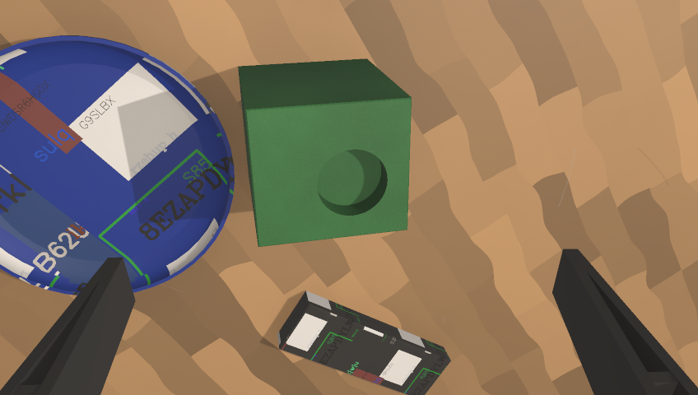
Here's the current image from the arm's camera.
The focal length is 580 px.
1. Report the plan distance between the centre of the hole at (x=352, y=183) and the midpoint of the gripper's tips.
54 millimetres
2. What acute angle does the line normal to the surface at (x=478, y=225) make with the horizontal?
90°
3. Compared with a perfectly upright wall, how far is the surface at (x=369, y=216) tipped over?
90°
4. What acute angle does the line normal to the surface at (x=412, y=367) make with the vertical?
0°
